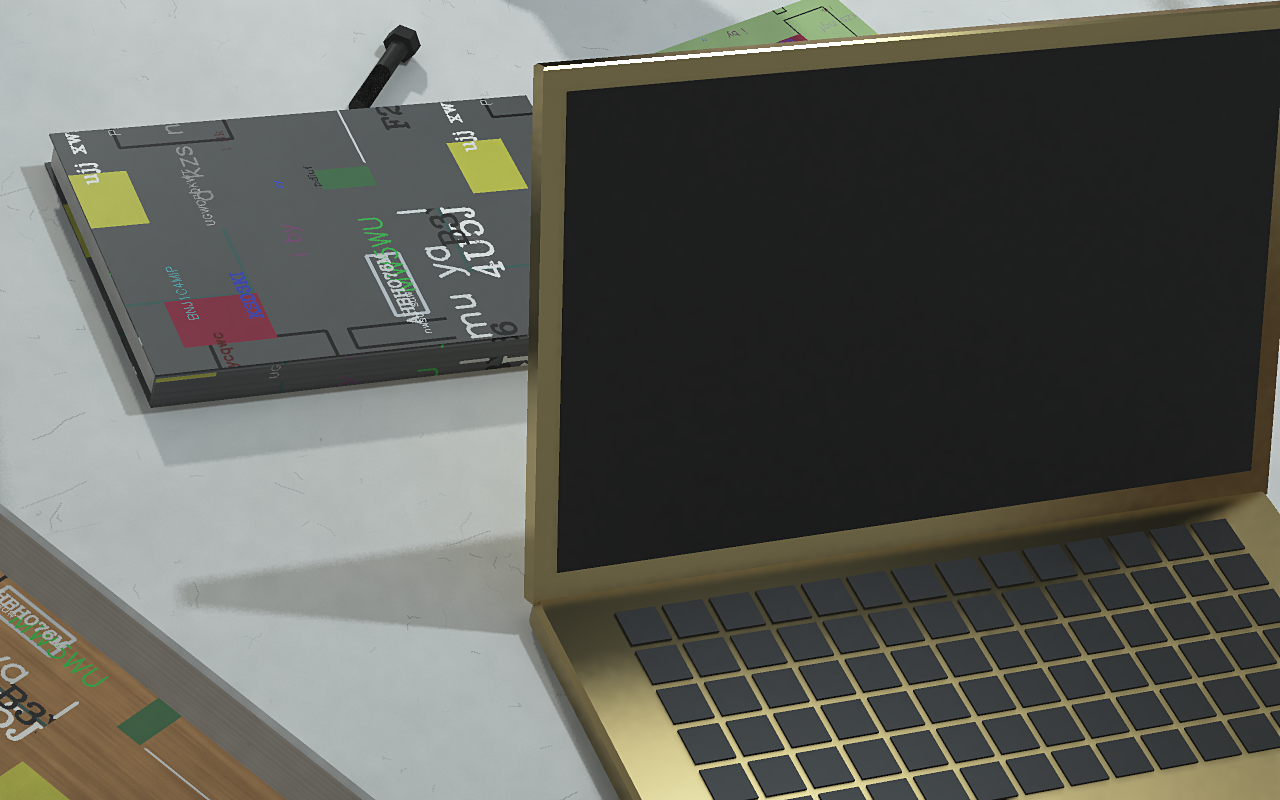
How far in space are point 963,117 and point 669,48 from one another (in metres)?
0.258

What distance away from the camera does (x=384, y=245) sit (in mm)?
1493

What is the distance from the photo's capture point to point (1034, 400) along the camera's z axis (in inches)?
56.98

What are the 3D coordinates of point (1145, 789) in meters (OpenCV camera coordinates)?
(0.180, 0.139, 1.374)

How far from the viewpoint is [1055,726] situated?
1386 mm

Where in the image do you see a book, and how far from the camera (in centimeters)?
(308,245), 148.3 centimeters

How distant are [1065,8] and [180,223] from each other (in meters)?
0.470

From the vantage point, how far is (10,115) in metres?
1.524

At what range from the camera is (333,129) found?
153.8 centimetres

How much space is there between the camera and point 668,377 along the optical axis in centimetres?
137.2

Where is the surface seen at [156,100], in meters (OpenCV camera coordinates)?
(-0.194, -0.120, 1.551)

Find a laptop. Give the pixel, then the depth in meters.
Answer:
(913, 411), 1.424 meters

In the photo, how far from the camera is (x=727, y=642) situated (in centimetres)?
138.1

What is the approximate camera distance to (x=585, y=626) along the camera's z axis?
1.371 m

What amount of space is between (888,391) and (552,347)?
0.461ft

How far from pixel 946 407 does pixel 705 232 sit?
12.9 centimetres

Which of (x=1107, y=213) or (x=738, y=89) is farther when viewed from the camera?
(x=1107, y=213)
